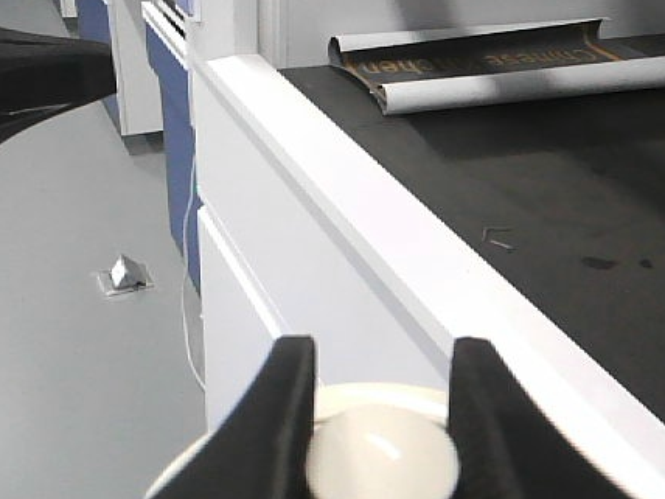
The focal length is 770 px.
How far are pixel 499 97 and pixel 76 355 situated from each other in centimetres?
127.3

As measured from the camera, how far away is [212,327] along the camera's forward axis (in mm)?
1142

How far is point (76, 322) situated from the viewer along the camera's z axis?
1.871 m

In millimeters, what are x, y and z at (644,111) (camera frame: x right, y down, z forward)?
(367, -163, 878)

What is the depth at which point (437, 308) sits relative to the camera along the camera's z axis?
0.499 metres

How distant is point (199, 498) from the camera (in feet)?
0.255

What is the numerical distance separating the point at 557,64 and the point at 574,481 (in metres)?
0.969

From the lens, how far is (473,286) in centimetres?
51.4

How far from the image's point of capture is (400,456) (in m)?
0.101

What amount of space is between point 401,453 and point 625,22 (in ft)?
3.720

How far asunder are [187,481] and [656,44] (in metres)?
1.169

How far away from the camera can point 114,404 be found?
164.1cm

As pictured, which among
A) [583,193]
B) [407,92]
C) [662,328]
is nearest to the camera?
[662,328]

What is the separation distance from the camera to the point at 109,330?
1844 mm

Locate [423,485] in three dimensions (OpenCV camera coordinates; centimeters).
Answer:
(1.1, 2.9, 9.7)

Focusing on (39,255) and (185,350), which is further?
(39,255)

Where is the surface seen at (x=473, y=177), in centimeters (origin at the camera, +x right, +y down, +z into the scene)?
(13.0, -6.6, 69.6)

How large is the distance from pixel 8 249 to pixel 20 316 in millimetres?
314

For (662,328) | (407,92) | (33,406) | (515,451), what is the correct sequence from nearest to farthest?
(515,451) → (662,328) → (407,92) → (33,406)

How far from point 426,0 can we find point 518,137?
258mm

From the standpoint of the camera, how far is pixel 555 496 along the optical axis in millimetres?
77

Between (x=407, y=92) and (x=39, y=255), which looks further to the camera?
(x=39, y=255)

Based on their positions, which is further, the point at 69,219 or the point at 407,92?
the point at 69,219
